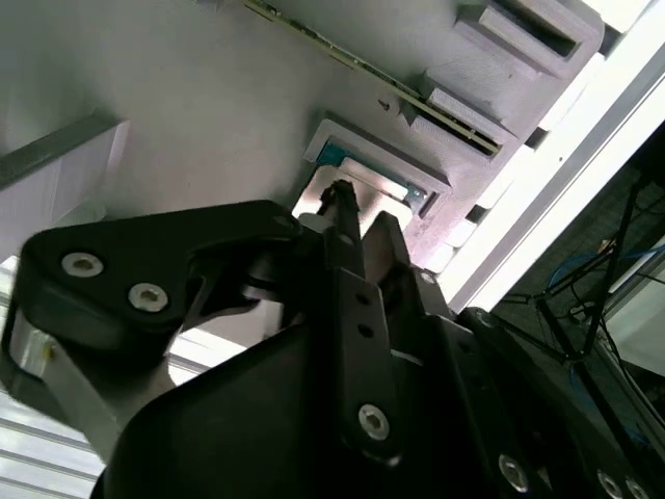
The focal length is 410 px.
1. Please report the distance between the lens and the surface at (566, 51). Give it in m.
0.124
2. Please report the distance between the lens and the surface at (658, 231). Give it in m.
1.099
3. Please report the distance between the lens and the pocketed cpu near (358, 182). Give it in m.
0.158
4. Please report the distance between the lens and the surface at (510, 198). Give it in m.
0.182
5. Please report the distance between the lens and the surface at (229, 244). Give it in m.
0.098
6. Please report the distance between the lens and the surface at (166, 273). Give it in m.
0.079
